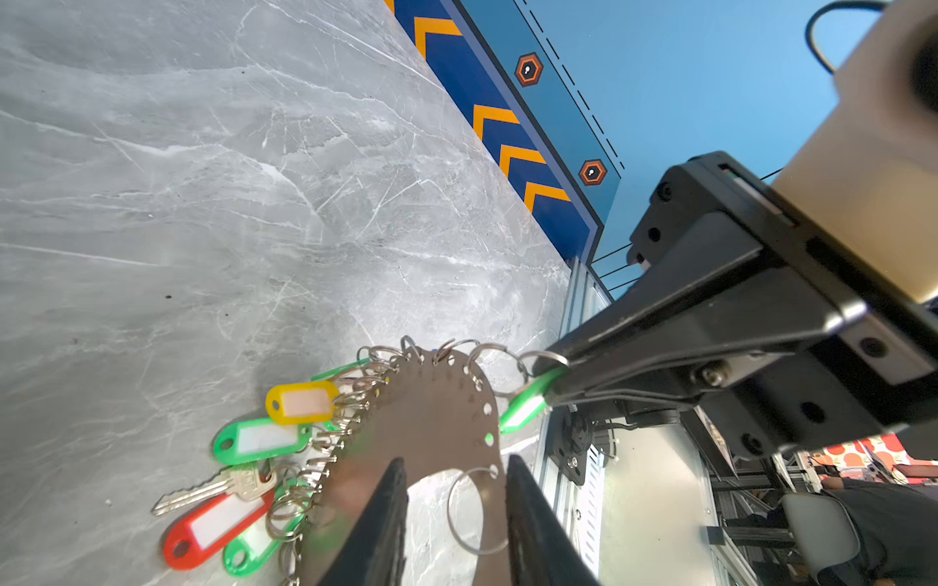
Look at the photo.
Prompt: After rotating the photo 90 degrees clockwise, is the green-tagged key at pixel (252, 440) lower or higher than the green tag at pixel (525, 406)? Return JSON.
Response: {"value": "higher"}

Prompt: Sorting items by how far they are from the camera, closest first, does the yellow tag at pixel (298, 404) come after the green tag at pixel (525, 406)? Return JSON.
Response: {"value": "yes"}

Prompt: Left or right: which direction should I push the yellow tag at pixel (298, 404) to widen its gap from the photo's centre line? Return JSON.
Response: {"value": "left"}

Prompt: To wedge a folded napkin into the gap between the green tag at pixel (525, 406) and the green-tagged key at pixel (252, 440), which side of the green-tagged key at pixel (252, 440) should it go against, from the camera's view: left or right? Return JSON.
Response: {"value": "right"}

